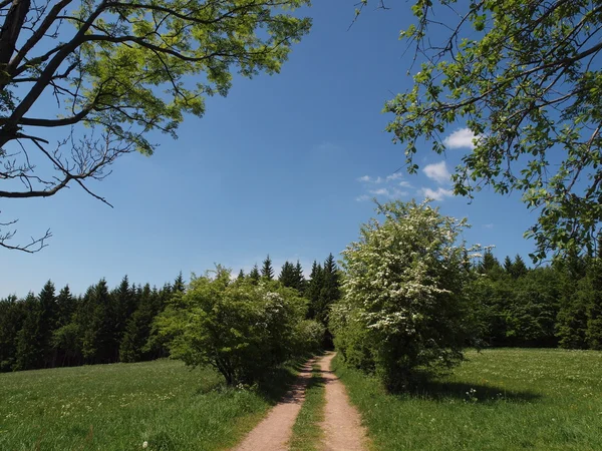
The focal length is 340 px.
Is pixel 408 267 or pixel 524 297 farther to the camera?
pixel 524 297

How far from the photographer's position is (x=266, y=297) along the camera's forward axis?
74.7 feet

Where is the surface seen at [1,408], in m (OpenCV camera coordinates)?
(-13.85, 8.47, 15.89)

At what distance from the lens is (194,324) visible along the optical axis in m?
15.7

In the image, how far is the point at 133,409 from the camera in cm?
1245

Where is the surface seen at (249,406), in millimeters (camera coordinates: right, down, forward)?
(-2004, 7022, 13328)

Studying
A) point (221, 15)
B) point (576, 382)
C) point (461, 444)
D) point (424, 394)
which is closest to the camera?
point (221, 15)

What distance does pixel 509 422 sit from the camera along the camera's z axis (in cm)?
874

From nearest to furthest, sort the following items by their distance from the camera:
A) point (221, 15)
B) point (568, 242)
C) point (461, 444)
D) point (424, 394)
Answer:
1. point (568, 242)
2. point (221, 15)
3. point (461, 444)
4. point (424, 394)

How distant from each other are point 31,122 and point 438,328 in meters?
14.2

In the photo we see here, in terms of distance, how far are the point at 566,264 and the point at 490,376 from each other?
19484mm

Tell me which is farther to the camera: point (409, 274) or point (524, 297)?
point (524, 297)

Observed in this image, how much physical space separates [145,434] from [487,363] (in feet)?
102

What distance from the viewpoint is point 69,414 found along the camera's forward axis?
12.9 metres

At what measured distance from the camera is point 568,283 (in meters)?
65.1

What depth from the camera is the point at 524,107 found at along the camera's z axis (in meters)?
5.19

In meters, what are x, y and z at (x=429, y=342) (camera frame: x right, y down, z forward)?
(5.16, 4.68, 13.75)

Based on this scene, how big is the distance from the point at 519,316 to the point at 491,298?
595 centimetres

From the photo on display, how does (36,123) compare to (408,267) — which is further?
(408,267)

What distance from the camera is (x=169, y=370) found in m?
35.6

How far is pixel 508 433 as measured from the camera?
7879 mm

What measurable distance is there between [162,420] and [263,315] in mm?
10505

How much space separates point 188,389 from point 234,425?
33.5 ft
